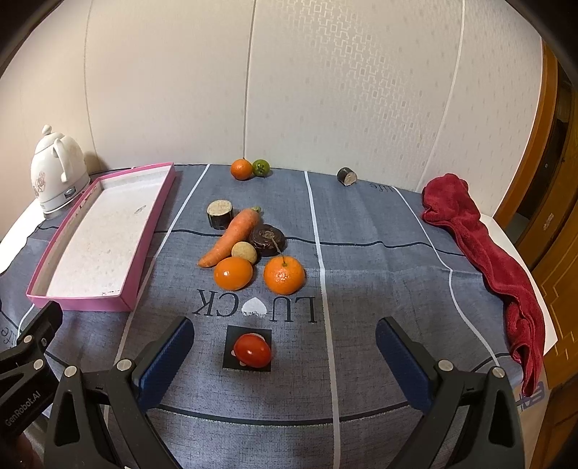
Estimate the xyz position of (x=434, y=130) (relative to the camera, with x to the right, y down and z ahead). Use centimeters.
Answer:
(30.9, -25.3, 33.2)

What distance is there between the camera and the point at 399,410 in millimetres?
142

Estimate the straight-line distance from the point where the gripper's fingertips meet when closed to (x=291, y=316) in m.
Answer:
0.083

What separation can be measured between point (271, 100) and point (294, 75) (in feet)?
0.207

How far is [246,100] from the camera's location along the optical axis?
32.4cm

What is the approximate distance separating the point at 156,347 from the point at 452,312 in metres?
0.305

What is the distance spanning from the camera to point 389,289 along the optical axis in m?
0.236

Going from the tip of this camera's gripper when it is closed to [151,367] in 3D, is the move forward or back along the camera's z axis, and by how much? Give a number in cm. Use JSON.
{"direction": "back", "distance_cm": 6.7}

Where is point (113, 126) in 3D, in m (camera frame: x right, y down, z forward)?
(-0.377, -0.278, 0.317)

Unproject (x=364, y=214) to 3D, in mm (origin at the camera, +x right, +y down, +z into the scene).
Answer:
(127, -61, 339)

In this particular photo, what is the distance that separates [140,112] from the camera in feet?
1.016

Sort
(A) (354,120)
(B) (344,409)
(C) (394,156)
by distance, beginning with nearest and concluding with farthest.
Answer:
1. (B) (344,409)
2. (A) (354,120)
3. (C) (394,156)

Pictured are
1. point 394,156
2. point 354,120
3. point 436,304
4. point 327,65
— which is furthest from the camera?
point 394,156

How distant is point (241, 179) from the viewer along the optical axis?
1.216 feet

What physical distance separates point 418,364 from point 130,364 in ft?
0.354

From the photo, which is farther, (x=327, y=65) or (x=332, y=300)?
(x=327, y=65)

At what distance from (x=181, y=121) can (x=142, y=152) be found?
123 millimetres

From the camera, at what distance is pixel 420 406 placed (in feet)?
0.180

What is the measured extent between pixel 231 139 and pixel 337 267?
310 millimetres

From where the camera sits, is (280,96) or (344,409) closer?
(344,409)

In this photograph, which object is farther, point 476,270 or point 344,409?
point 476,270

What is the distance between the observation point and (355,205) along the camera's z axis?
0.356 meters

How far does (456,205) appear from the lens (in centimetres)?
34.4

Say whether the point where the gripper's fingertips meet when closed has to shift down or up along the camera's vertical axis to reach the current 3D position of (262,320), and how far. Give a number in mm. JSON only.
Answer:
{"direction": "down", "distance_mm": 27}

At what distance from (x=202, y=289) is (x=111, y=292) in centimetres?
11.5

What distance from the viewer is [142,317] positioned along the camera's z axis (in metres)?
0.182

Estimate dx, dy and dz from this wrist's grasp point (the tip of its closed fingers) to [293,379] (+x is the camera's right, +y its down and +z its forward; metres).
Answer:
(0.006, 0.070, 0.035)
